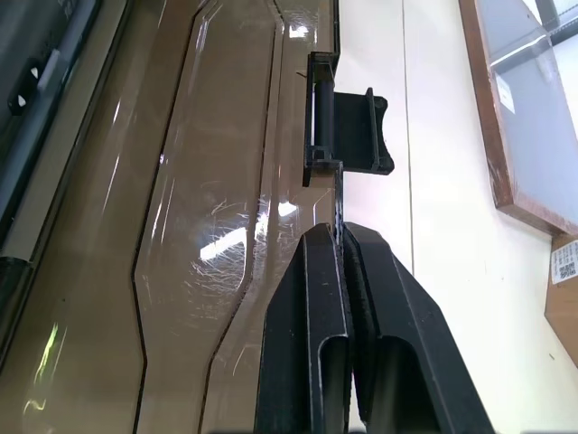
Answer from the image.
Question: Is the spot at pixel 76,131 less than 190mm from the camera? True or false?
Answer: True.

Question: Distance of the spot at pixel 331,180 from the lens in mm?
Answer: ~119mm.

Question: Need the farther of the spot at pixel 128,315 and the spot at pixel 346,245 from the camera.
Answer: The spot at pixel 128,315.

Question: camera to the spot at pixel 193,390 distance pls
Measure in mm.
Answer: ~115mm.

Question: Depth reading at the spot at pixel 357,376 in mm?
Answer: ~65mm.

